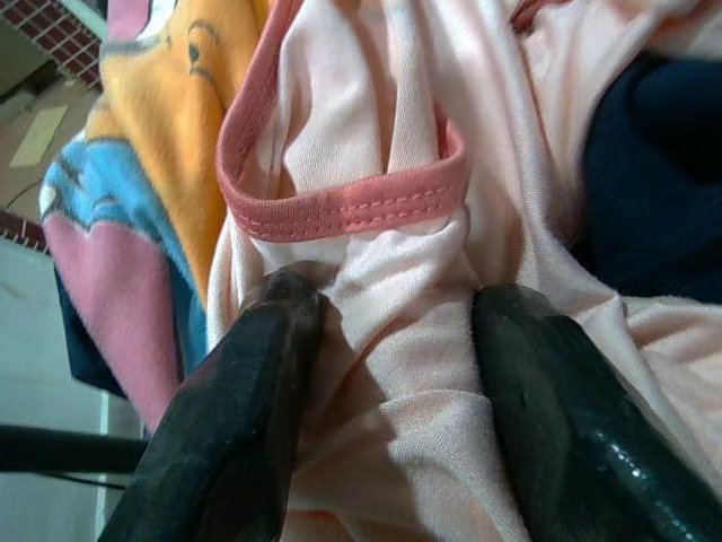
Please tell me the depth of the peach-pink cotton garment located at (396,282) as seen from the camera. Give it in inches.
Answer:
Estimated at 3.6 inches.
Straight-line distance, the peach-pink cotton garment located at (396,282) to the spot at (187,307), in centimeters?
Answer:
It's about 5.6 centimeters.
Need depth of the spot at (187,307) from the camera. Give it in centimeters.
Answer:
Approximately 11.5 centimeters.
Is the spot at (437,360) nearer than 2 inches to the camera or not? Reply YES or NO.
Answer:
NO
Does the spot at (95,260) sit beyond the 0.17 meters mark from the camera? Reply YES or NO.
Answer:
NO
